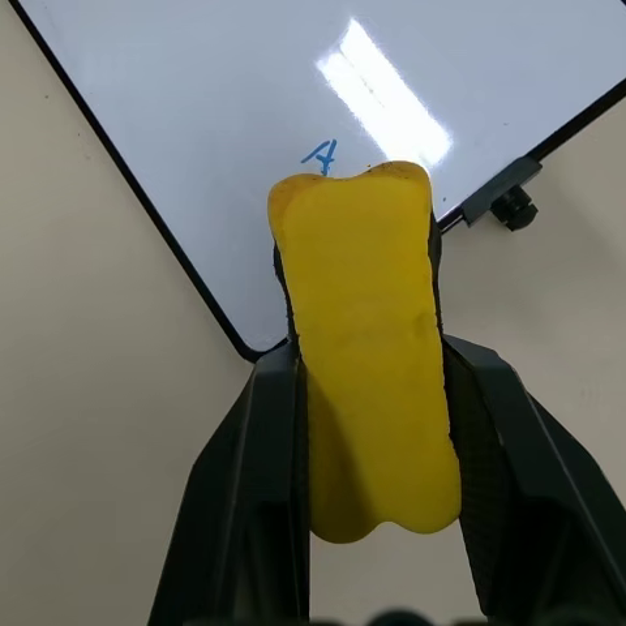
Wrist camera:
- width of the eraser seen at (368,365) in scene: 23 mm
